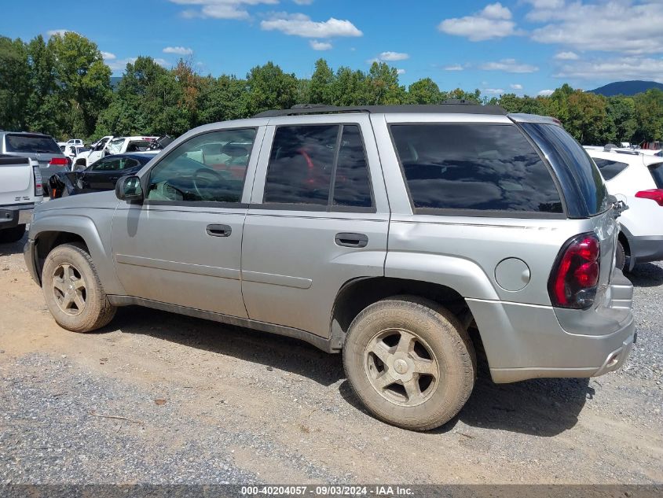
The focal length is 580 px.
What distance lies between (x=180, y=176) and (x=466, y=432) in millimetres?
2887

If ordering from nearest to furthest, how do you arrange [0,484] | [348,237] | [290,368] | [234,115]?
1. [0,484]
2. [348,237]
3. [290,368]
4. [234,115]

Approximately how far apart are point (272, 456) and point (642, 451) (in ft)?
7.35

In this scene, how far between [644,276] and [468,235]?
6.33 metres

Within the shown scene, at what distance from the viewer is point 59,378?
172 inches

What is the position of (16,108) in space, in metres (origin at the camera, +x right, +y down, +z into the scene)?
(-32.79, -14.58, 60.29)

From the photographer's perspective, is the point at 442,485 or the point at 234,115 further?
the point at 234,115

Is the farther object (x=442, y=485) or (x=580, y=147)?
(x=580, y=147)

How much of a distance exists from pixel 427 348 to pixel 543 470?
927mm

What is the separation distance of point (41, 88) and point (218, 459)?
70.3 metres

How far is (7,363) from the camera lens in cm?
464

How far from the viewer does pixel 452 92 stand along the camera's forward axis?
70.6 metres

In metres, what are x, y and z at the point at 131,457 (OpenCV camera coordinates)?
(-1.14, 1.19, 3.31)

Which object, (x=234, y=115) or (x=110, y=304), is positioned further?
(x=234, y=115)

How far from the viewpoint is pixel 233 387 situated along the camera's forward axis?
4.30 metres

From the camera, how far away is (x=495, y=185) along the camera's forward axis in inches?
134

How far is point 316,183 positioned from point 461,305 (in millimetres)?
1270

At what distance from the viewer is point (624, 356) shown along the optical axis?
11.3 ft

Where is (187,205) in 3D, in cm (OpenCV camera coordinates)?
(-112, -34, 450)

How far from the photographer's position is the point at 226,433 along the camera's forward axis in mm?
3611

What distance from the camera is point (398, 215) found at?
11.8ft

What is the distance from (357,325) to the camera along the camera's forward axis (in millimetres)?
3750

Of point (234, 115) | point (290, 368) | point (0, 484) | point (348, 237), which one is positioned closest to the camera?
point (0, 484)
